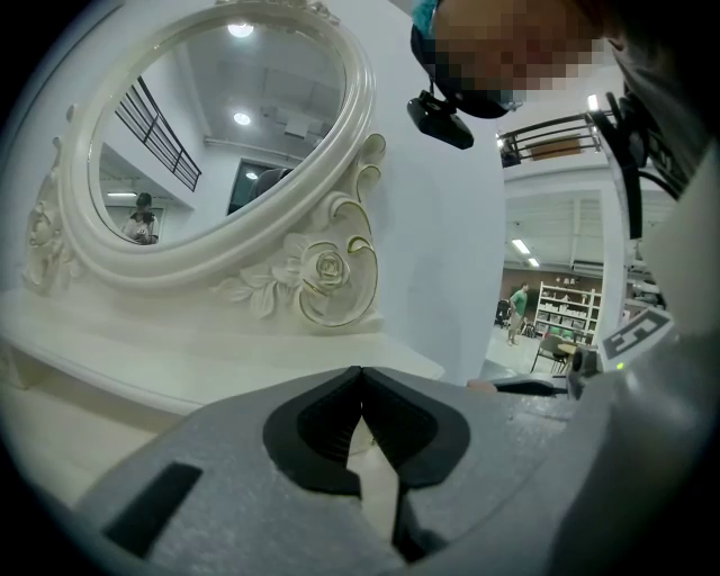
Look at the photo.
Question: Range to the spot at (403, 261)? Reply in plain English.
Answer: The estimated depth of the spot at (403, 261) from the camera is 0.331 metres.

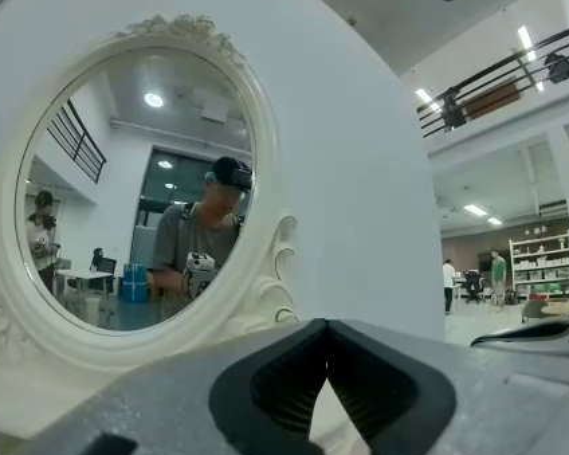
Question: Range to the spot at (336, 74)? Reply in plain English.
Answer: The estimated depth of the spot at (336, 74) from the camera is 0.586 metres.

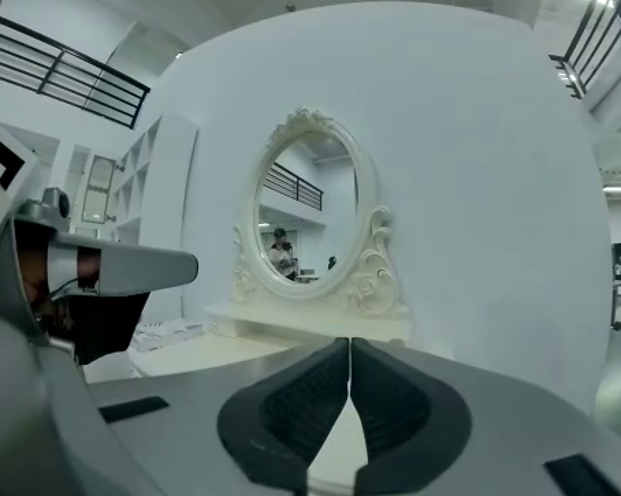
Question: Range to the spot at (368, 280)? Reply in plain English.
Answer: The estimated depth of the spot at (368, 280) from the camera is 0.566 metres.

